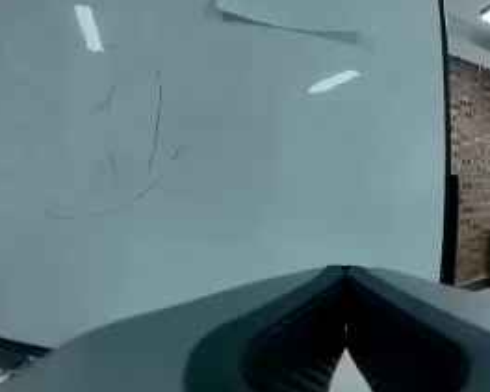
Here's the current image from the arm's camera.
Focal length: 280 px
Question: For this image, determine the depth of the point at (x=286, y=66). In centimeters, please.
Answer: 41.5 centimeters

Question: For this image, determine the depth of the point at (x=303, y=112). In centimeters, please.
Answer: 42.8 centimeters

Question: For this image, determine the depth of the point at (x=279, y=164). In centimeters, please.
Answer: 42.9 centimeters

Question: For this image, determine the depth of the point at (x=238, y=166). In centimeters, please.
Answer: 41.9 centimeters

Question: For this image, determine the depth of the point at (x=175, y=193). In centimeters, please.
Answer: 40.7 centimeters

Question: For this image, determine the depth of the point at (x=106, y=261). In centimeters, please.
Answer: 40.0 centimeters

